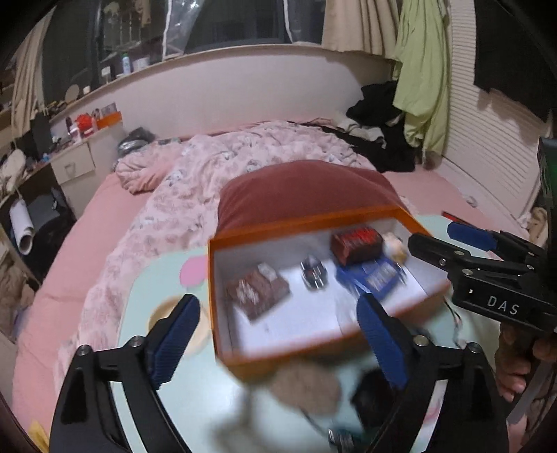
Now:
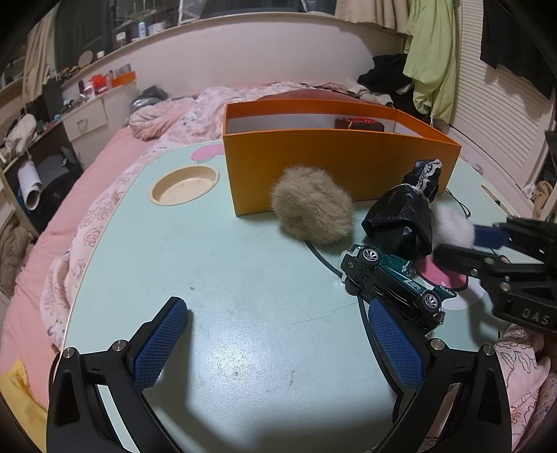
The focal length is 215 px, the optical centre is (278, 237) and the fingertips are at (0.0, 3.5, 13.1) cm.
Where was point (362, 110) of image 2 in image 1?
[359, 218]
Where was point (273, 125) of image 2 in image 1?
[263, 257]
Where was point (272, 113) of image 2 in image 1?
[261, 240]
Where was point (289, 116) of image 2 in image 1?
[279, 244]
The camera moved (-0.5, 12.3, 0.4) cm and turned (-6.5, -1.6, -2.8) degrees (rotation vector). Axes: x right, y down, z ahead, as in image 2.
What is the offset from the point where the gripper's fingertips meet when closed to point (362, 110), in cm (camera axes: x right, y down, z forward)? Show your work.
In image 1: (359, 218)
Lens distortion: too large to triangulate
Depth ~ 23.3 cm
Right of the camera ~ 11.1 cm
Down from the camera ~ -16.7 cm
Offset = (right, down, depth) - fingertips = (11.1, -16.7, 23.3) - (0.0, 3.5, 13.1) = (11.1, -20.2, 10.2) cm
Between the fingers? no
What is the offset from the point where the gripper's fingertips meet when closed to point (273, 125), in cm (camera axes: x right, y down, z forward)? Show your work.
In image 1: (263, 257)
Lens distortion: too large to triangulate
Depth ~ 23.0 cm
Right of the camera ~ -0.6 cm
Down from the camera ~ -13.3 cm
Offset = (right, down, depth) - fingertips = (-0.6, -13.3, 23.0) - (0.0, 3.5, 13.1) = (-0.6, -16.8, 9.9) cm
Between the fingers? no
